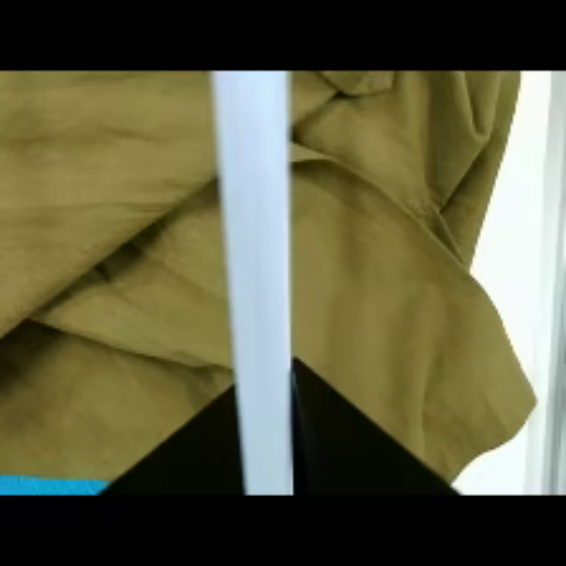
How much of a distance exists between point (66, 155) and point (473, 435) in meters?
0.26

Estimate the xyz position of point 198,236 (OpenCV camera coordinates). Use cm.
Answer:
(-3.0, -2.5, 27.7)

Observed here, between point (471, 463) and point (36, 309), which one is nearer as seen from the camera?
point (36, 309)

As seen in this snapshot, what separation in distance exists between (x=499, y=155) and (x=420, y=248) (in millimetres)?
75

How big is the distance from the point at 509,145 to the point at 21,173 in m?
0.26

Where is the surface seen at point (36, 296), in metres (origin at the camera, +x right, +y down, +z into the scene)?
(-0.093, 0.002, 0.246)

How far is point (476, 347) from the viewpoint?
327 millimetres

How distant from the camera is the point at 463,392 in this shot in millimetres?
329

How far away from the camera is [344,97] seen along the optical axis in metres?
0.30

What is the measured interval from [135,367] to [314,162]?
0.421ft

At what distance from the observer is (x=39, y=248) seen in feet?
0.81

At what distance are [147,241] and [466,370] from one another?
182 millimetres

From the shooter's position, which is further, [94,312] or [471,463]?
[471,463]

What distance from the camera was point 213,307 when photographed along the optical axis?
0.27 metres

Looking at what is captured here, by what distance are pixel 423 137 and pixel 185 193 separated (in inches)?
5.36

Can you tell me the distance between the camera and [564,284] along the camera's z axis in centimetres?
35.3

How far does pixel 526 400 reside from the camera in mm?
348

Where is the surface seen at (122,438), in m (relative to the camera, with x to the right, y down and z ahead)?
(-0.062, 0.064, 0.264)

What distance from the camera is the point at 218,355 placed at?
0.27m

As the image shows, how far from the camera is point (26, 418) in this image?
0.26 meters
